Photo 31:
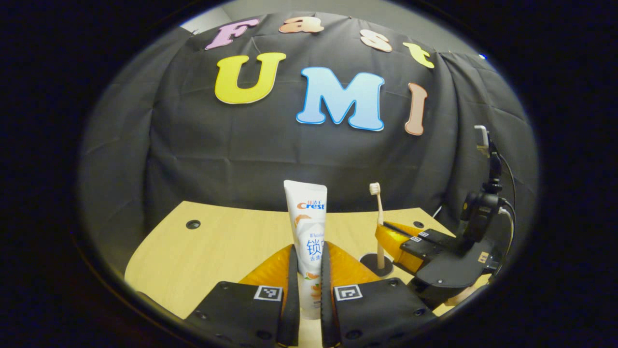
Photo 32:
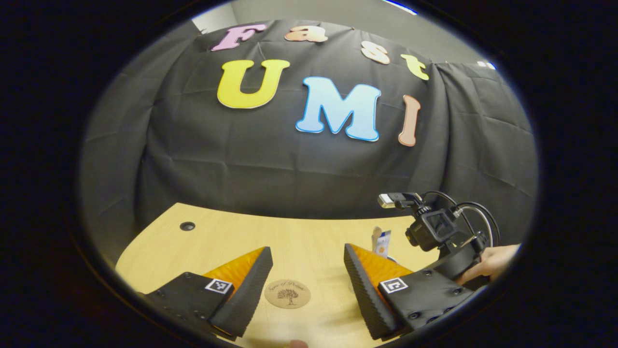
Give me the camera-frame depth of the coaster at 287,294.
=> 252 mm
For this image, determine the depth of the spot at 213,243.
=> 375 mm
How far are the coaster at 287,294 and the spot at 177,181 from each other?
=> 851 mm
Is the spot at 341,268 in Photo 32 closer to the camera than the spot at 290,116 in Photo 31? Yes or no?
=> Yes
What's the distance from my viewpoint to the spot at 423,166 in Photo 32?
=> 861 mm
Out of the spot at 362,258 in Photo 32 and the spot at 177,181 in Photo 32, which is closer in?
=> The spot at 362,258 in Photo 32
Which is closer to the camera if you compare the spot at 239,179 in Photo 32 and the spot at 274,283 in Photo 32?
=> The spot at 274,283 in Photo 32
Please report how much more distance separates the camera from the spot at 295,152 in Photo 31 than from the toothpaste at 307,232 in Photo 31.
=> 605 mm
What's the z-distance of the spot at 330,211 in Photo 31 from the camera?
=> 835 mm
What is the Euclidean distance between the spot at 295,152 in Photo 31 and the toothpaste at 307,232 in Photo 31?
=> 635 mm
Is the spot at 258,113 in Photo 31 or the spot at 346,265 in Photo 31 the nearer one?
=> The spot at 346,265 in Photo 31
